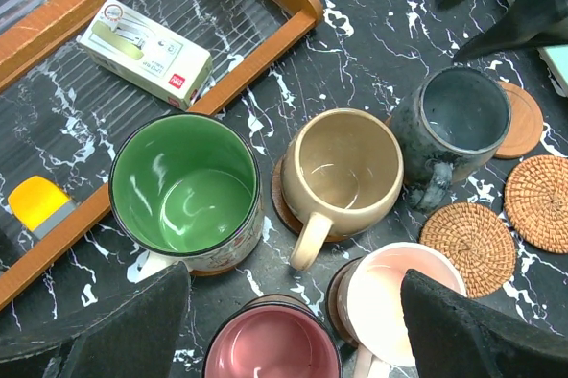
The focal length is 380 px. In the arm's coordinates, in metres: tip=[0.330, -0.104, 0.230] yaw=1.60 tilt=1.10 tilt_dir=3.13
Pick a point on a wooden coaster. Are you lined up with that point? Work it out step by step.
Wooden coaster: pixel (552, 200)
Spot straight below the gripper: (276, 300)
Gap right in the image ≈ 0.286 m
Gap up in the image ≈ 0.106 m
Image right, in the arm's axes = (cos(yaw), sin(yaw)) = (cos(1.60), sin(1.60)) = (-0.029, 1.000)
Image up, in the arm's axes = (-sin(yaw), cos(yaw)) = (-1.000, -0.029)
Move = gap right · image right + gap up · image up = 0.286 · (-0.029, 1.000) + 0.106 · (-1.000, -0.029) = (-0.114, 0.283) m
Goal = tip + move = (0.330, -0.104) + (-0.114, 0.283) = (0.216, 0.179) m
Distance to move = √((-0.114)² + 0.283²) = 0.305 m
Lined up (within 0.02 m)? 0.305 ≥ 0.02, so no
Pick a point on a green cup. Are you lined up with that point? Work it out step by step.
Green cup: pixel (183, 185)
Spot straight below the gripper: (276, 300)
Gap right in the image ≈ -0.089 m
Gap up in the image ≈ 0.103 m
Image right, in the arm's axes = (cos(yaw), sin(yaw)) = (cos(1.60), sin(1.60)) = (-0.029, 1.000)
Image up, in the arm's axes = (-sin(yaw), cos(yaw)) = (-1.000, -0.029)
Move = gap right · image right + gap up · image up = -0.089 · (-0.029, 1.000) + 0.103 · (-1.000, -0.029) = (-0.100, -0.092) m
Goal = tip + move = (0.330, -0.104) + (-0.100, -0.092) = (0.230, -0.196) m
Distance to move = √((-0.100)² + (-0.092)²) = 0.136 m
Lined up (within 0.02 m)? 0.136 ≥ 0.02, so no
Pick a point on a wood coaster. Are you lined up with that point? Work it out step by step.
Wood coaster: pixel (525, 134)
Spot straight below the gripper: (276, 300)
Gap right in the image ≈ 0.264 m
Gap up in the image ≈ 0.177 m
Image right, in the arm's axes = (cos(yaw), sin(yaw)) = (cos(1.60), sin(1.60)) = (-0.029, 1.000)
Image up, in the arm's axes = (-sin(yaw), cos(yaw)) = (-1.000, -0.029)
Move = gap right · image right + gap up · image up = 0.264 · (-0.029, 1.000) + 0.177 · (-1.000, -0.029) = (-0.185, 0.259) m
Goal = tip + move = (0.330, -0.104) + (-0.185, 0.259) = (0.145, 0.155) m
Distance to move = √((-0.185)² + 0.259²) = 0.318 m
Lined up (within 0.02 m)? 0.318 ≥ 0.02, so no
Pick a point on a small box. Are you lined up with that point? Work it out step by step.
Small box: pixel (124, 41)
Spot straight below the gripper: (276, 300)
Gap right in the image ≈ -0.151 m
Gap up in the image ≈ 0.237 m
Image right, in the arm's axes = (cos(yaw), sin(yaw)) = (cos(1.60), sin(1.60)) = (-0.029, 1.000)
Image up, in the arm's axes = (-sin(yaw), cos(yaw)) = (-1.000, -0.029)
Move = gap right · image right + gap up · image up = -0.151 · (-0.029, 1.000) + 0.237 · (-1.000, -0.029) = (-0.233, -0.158) m
Goal = tip + move = (0.330, -0.104) + (-0.233, -0.158) = (0.097, -0.262) m
Distance to move = √((-0.233)² + (-0.158)²) = 0.282 m
Lined up (within 0.02 m)? 0.282 ≥ 0.02, so no
